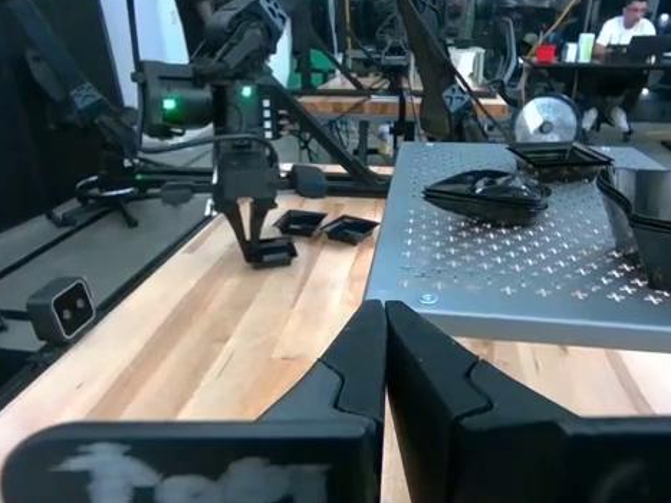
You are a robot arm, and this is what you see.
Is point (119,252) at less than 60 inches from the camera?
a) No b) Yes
a
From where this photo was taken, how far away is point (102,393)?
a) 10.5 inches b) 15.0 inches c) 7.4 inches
b
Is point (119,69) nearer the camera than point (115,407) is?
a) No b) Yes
a
